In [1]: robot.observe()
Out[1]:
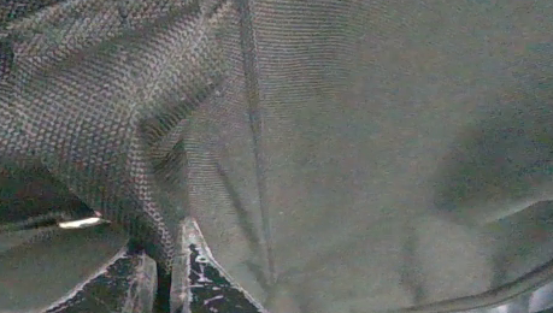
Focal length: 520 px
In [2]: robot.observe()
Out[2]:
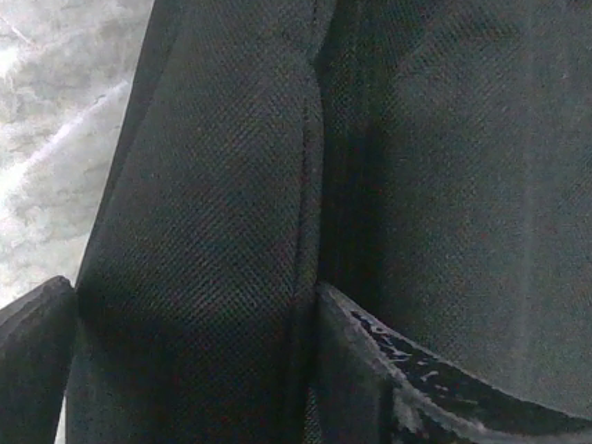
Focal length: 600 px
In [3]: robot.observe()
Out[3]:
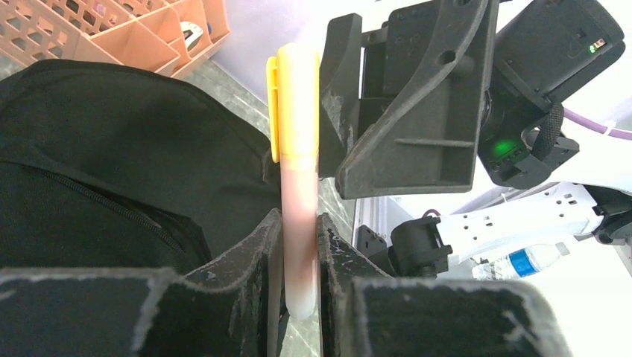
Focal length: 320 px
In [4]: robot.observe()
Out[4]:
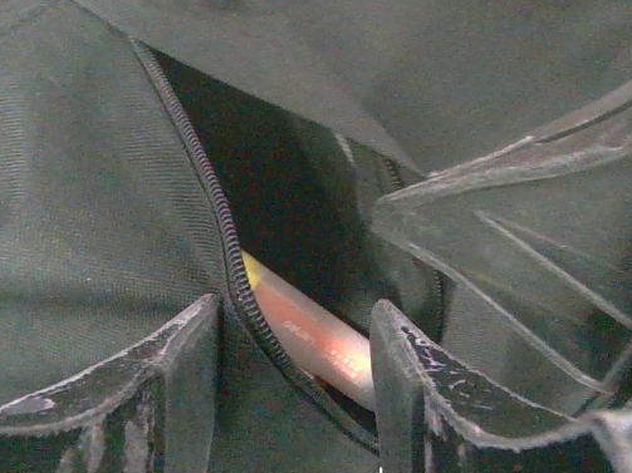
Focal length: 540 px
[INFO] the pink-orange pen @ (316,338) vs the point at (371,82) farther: point at (371,82)
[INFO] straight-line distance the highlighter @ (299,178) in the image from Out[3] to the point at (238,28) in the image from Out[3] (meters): 0.574
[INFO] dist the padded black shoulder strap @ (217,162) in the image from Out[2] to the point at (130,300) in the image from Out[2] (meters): 0.035
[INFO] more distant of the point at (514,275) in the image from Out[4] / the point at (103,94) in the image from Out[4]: point at (103,94) in the image from Out[4]
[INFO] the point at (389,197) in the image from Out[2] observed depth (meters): 0.146
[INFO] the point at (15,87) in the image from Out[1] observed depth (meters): 0.093
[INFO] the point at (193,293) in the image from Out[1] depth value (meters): 0.086
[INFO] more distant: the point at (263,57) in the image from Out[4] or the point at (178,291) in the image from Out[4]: point at (263,57) in the image from Out[4]
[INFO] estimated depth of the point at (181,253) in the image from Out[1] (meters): 0.106
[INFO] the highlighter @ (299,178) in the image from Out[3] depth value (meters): 0.125
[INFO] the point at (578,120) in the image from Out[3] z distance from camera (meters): 0.306
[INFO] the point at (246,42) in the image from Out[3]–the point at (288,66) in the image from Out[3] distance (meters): 0.567
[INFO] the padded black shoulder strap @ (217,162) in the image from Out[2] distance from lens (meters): 0.121
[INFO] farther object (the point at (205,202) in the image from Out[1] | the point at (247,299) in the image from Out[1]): point at (205,202) in the image from Out[1]
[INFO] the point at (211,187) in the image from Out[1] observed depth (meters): 0.138
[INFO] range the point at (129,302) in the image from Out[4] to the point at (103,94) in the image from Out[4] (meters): 0.065
